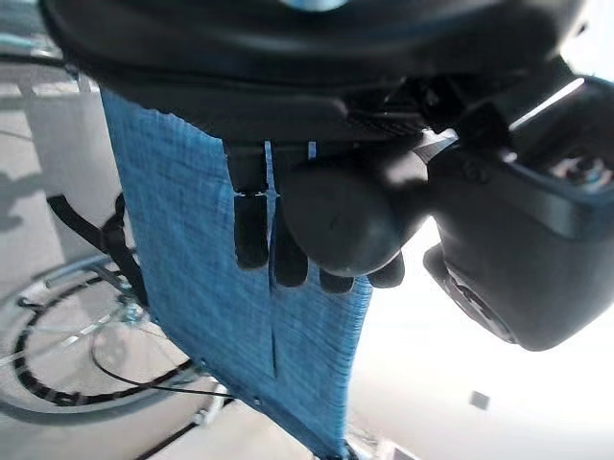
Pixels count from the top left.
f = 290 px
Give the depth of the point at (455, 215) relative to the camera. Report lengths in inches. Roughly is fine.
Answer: 3 in
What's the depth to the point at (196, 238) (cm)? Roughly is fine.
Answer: 39 cm
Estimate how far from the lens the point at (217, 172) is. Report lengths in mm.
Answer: 336 mm
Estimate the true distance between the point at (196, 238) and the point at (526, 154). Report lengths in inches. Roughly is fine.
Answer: 16 in
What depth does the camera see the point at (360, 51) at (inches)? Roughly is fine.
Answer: 2 in
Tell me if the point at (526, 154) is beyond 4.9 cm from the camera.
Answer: Yes
